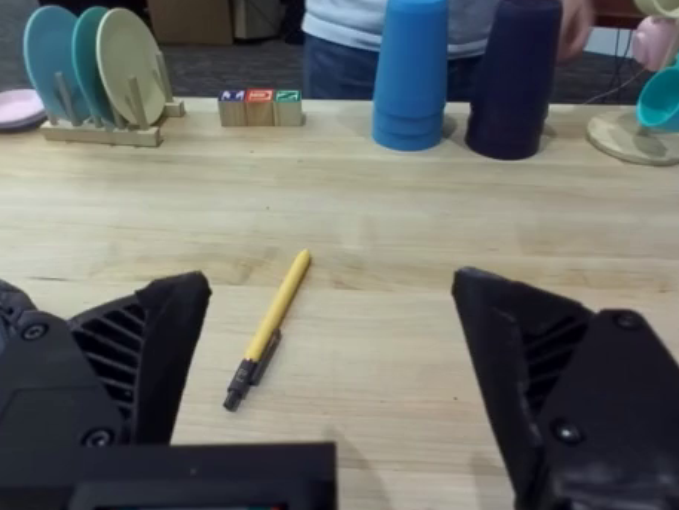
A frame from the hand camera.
What's the distance between point [525, 247] and point [424, 445]?
1) 292 millimetres 2) 199 millimetres 3) 428 millimetres 4) 629 millimetres
2) 199 millimetres
Estimate the distance between the camera and point [100, 121].
1) 540 millimetres 2) 375 millimetres
1) 540 millimetres
At what distance from the camera does point [525, 247] appear?
1) 794 millimetres 2) 438 millimetres 3) 1440 millimetres 4) 241 millimetres
2) 438 millimetres
Please tell me whether point [153, 170] or point [268, 354] is farther from the camera.
1) point [153, 170] 2) point [268, 354]
1) point [153, 170]
Using depth, how far is point [268, 354] from point [499, 165]?
1) 557 millimetres 2) 173 millimetres 3) 1001 millimetres 4) 310 millimetres
4) 310 millimetres
Distance of point [424, 445] from the lens?
1) 95 millimetres 2) 556 millimetres 3) 172 millimetres 4) 309 millimetres
4) 309 millimetres
So how far is point [73, 34] from point [153, 170]?
1) 262 millimetres 2) 142 millimetres
2) 142 millimetres
Find out if point [73, 34] is farther than 400 millimetres from the camera
1) No 2) Yes
2) Yes
